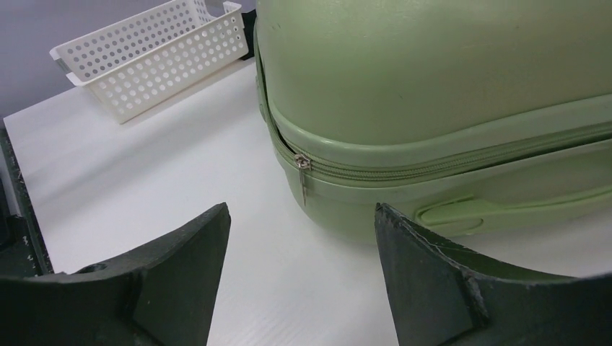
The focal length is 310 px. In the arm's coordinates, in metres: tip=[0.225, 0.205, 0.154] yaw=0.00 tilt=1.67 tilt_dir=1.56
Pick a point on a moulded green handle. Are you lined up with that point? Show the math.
Moulded green handle: at (468, 215)
Going straight down, the gripper lands at: (324, 322)
Offset right in the image ≈ 0.105 m
Offset up in the image ≈ 0.033 m
Image right, in the arm's axes = (cos(yaw), sin(yaw)) = (cos(0.00), sin(0.00)) = (1.000, 0.000)
Image up, in the arm's axes = (-sin(yaw), cos(yaw)) = (0.000, 1.000)
Move = offset right * image right + offset up * image up = 0.105 * (1.000, 0.000) + 0.033 * (0.000, 1.000) = (0.105, 0.033) m
Target = tip + move = (0.225, 0.205) + (0.105, 0.033) = (0.330, 0.238) m
Distance to move = sqrt(0.105^2 + 0.033^2) = 0.110 m
Lined up (within 0.02 m)? 0.110 >= 0.02, so no
